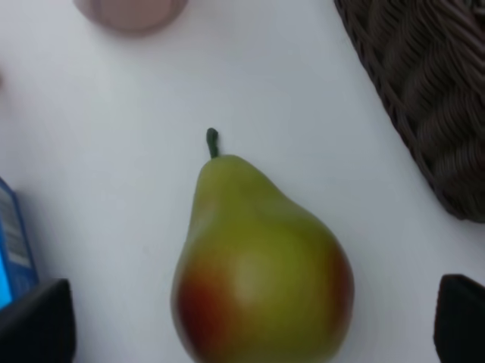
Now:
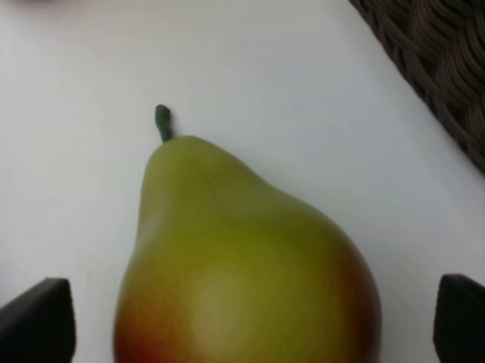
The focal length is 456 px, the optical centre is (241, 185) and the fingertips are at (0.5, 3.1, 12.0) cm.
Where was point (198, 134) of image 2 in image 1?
[238, 154]
